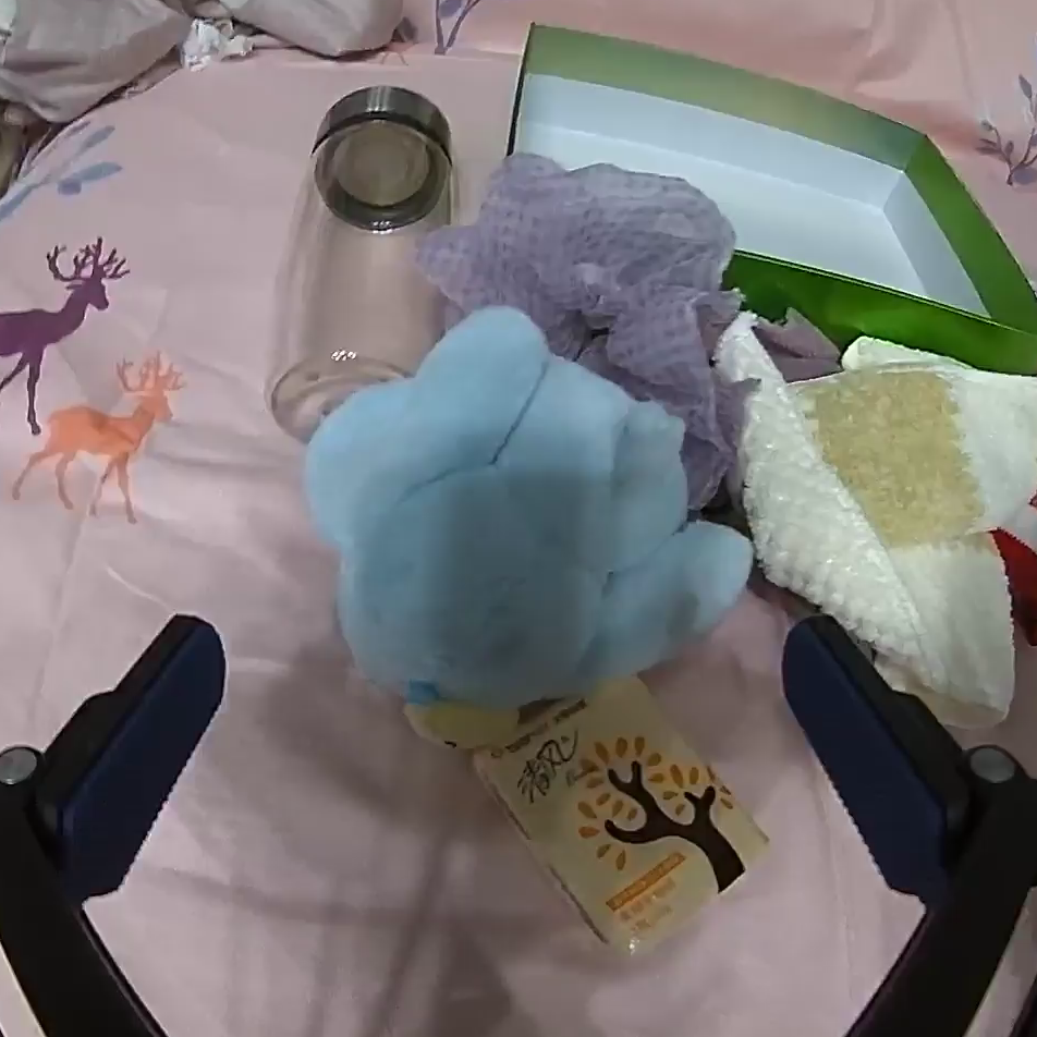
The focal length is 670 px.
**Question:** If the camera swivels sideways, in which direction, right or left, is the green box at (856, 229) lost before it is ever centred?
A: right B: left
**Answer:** B

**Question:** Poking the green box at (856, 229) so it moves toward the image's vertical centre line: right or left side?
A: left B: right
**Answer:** B

